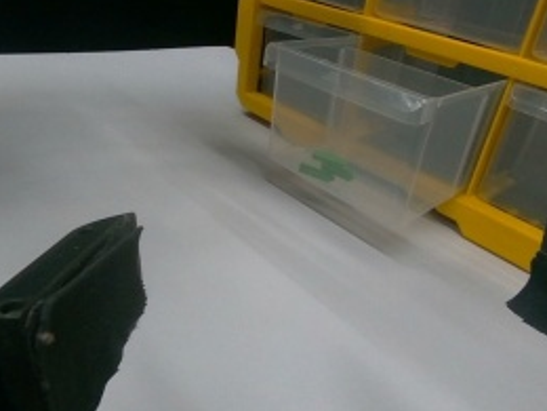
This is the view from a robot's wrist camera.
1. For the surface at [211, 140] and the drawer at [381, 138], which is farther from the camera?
the surface at [211, 140]
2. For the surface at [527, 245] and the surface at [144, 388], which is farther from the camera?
the surface at [527, 245]
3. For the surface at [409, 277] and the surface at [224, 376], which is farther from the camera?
the surface at [409, 277]
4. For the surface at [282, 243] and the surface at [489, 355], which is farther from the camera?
the surface at [282, 243]
